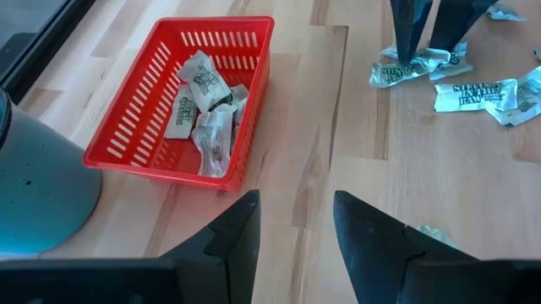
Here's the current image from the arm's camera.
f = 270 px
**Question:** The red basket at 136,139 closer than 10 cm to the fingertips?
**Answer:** Nope.

